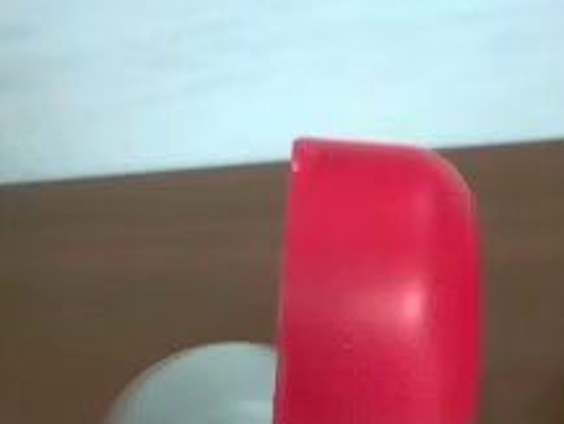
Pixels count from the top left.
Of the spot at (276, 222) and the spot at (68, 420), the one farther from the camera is the spot at (276, 222).
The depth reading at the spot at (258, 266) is 28 inches.
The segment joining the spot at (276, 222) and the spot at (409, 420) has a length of 26 inches.
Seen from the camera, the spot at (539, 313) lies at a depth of 23 inches.
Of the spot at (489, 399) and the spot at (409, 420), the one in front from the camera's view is the spot at (409, 420).
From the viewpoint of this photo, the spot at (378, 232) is 4 inches away.
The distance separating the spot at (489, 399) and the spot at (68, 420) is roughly 12 inches.
